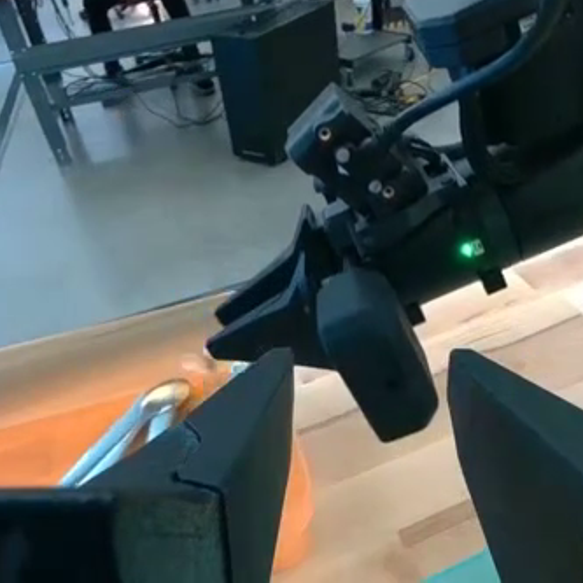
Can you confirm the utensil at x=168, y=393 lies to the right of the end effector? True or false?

False.

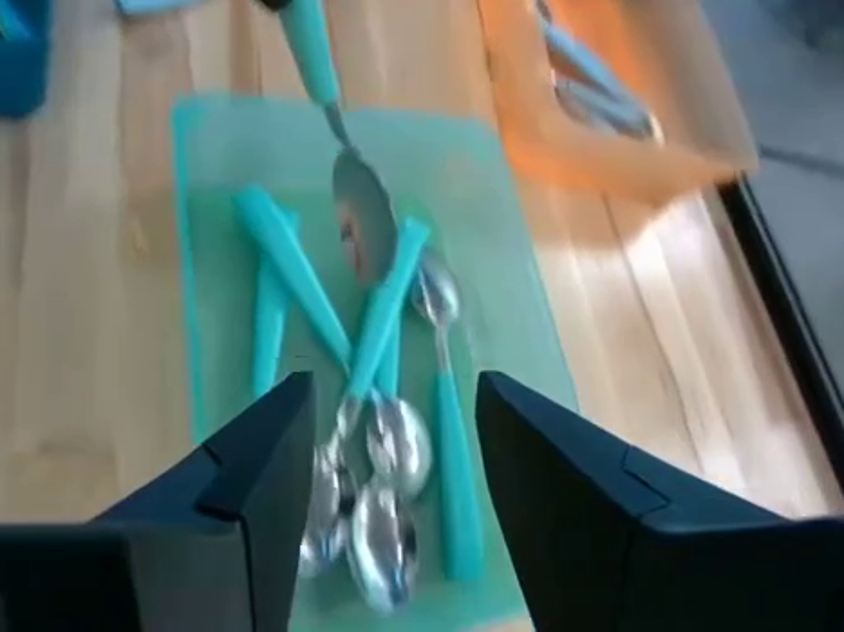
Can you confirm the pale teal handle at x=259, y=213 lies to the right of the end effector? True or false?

False.

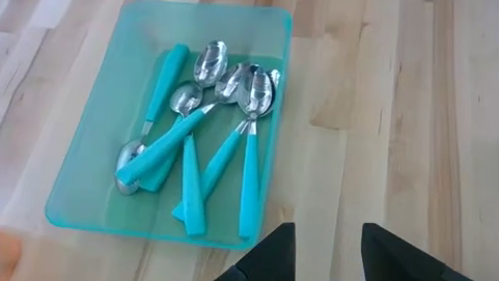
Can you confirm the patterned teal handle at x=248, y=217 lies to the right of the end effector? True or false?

False.

